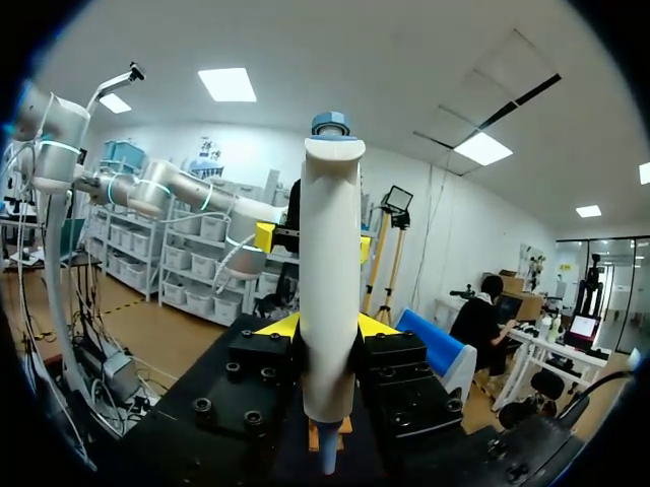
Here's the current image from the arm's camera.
1. From this vantage point, how far off is the point at <442, 327>? A rough figure will do. Don't use digits.
Two hundred fifty-five centimetres.
2. What's the range from the camera to the point at <468, 201>? A rough figure will do. Don't use digits.
Two hundred eighty-six centimetres.
3. Camera-to-point at <193, 293> range? A rough figure will do. Don't use digits.
One hundred ninety-three centimetres.
4. How far does the point at <269, 151> lie from the point of view of this shot? A rough figure will do. Don't use digits.
Two hundred sixty-one centimetres.
5. The point at <245, 306> or the point at <440, 296>: which one is nearer the camera?
The point at <245, 306>.
6. In three-dimensional space, how far apart are the point at <245, 306> and the point at <440, 296>? A rough figure will do. Don't use digits.
Two hundred thirty centimetres.
